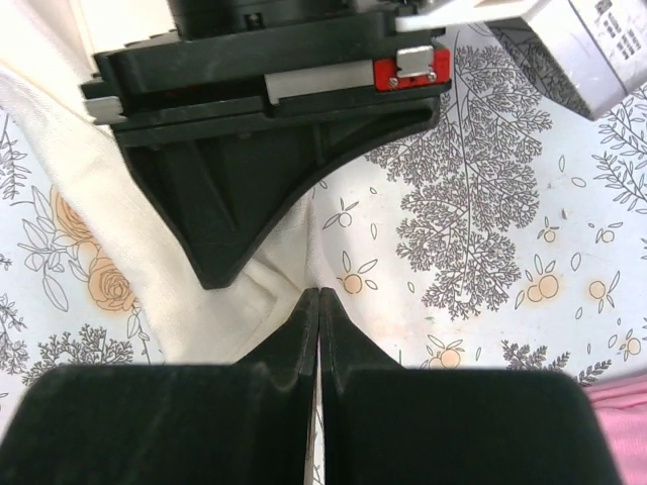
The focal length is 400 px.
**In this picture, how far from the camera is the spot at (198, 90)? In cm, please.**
11.3 centimeters

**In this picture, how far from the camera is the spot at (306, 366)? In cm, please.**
7.8 centimeters

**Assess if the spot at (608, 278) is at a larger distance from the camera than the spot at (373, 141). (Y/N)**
Y

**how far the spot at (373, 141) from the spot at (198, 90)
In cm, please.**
5.3 centimeters

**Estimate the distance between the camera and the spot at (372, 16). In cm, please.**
9.2 centimeters

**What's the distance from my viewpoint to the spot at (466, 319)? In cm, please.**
19.4 centimeters

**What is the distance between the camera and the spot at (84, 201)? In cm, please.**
18.9 centimeters

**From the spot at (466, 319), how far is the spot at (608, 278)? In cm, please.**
7.2 centimeters

